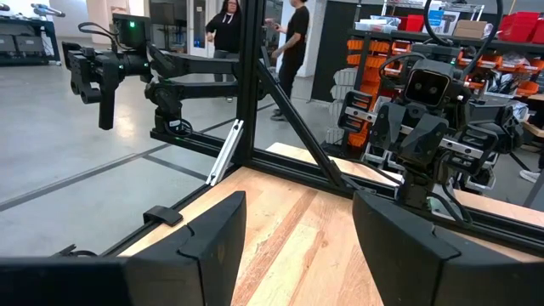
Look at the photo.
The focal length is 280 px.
- viewer distance to pixel (340, 183): 0.56 metres.
- Euclidean pixel (333, 180)–pixel (347, 186): 0.03 metres.
- measured depth of pixel (229, 274): 0.08 metres.
